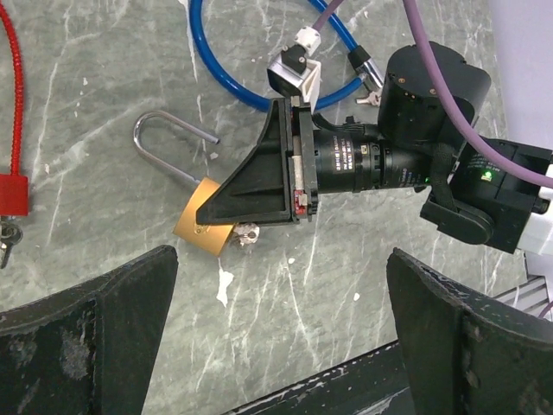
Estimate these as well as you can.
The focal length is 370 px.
the brass padlock at (209, 237) left/right of gripper: Left
viewer distance to the brass padlock at (209, 237): 32.6 centimetres
